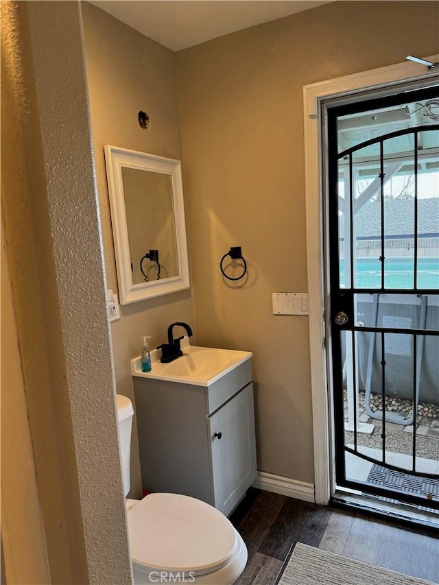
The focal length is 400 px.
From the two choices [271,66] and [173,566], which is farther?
[271,66]

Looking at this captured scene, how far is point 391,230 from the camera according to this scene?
2.01 metres

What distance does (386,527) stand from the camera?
6.66 ft

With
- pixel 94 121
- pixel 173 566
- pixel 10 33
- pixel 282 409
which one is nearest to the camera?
pixel 10 33

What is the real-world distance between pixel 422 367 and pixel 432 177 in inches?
36.9

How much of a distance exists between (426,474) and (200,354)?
53.4 inches

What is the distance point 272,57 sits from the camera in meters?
2.03

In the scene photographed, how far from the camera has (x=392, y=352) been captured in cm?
210

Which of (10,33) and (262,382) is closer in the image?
(10,33)

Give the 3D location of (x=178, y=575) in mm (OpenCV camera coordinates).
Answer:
(-133, 921, 1307)

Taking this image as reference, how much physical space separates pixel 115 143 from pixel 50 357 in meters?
1.52

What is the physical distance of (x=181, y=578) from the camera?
1303 mm

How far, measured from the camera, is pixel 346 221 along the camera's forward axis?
2.11 m

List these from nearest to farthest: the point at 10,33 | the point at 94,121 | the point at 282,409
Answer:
the point at 10,33 → the point at 94,121 → the point at 282,409

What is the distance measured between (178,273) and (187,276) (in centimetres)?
8

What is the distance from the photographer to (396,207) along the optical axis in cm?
199

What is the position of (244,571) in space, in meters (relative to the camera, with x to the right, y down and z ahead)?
(0.11, 1.27, 1.82)

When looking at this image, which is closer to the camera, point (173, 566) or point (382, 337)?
point (173, 566)

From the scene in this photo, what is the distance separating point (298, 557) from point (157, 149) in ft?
7.07

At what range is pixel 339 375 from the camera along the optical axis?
7.30 ft

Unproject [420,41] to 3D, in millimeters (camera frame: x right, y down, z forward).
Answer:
(869, -1083, 1729)

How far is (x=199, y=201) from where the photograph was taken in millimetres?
2355

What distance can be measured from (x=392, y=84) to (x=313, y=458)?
1.93 m
